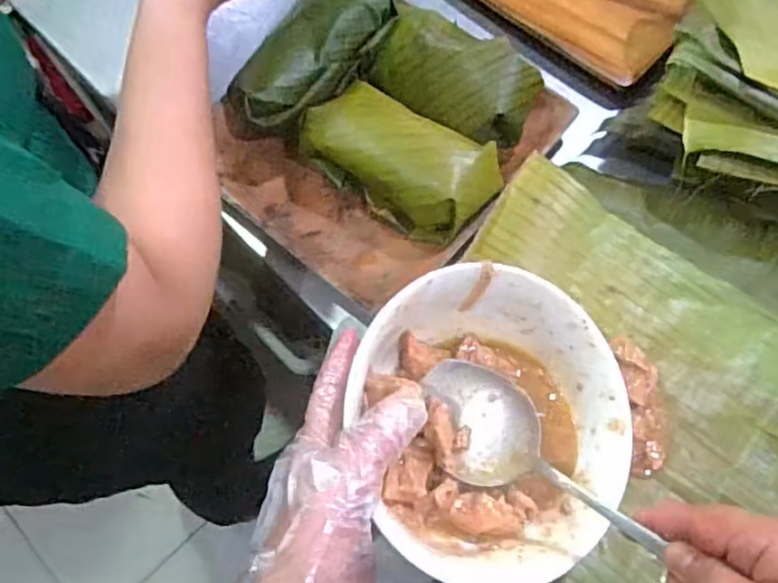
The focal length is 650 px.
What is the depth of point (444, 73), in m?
0.513
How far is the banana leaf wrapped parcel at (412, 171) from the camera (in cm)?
51.3
